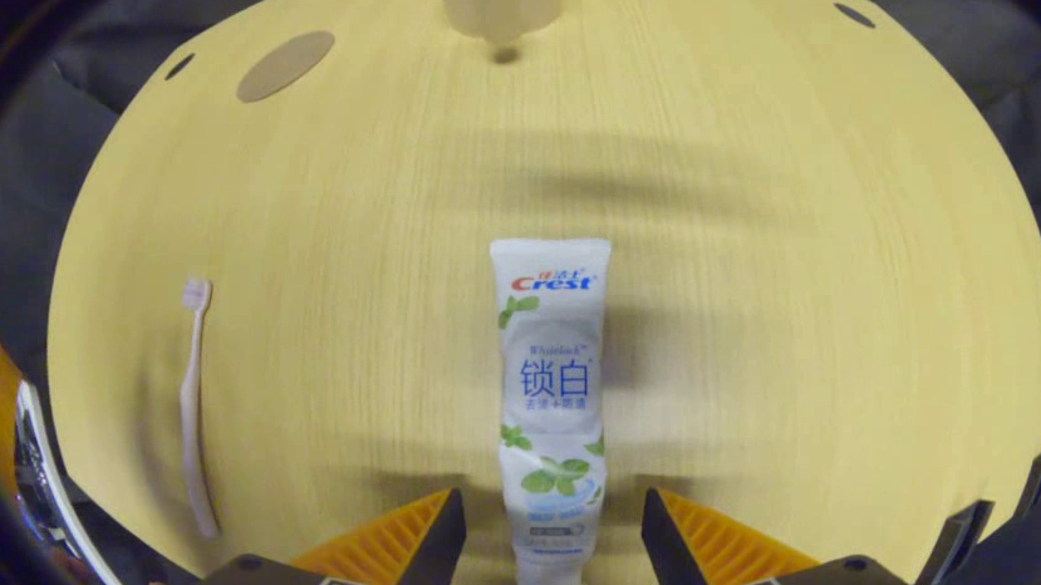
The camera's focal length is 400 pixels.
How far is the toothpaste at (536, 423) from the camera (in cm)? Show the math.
Real span ~ 3.4 cm
Opposite edges: (501, 423), (602, 423)
Span in pixels = 602 - 501 = 101 px
Depth = focal length * real span / span in pixels = 400 * 3.4 / 101 = 13.5 cm
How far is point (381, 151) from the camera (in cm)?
17.5
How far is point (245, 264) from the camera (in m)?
0.17
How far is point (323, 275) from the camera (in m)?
0.17
